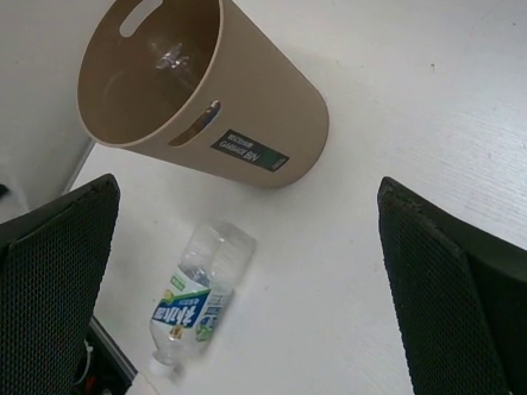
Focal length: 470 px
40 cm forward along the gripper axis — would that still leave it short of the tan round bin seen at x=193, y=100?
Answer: No
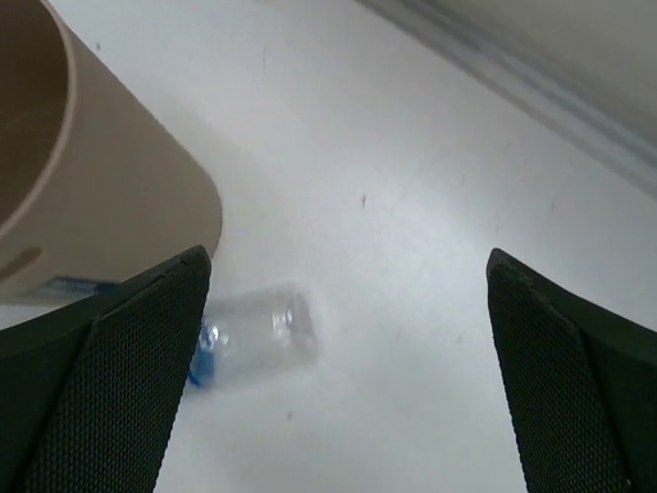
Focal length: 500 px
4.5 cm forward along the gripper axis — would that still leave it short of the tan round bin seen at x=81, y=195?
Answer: Yes
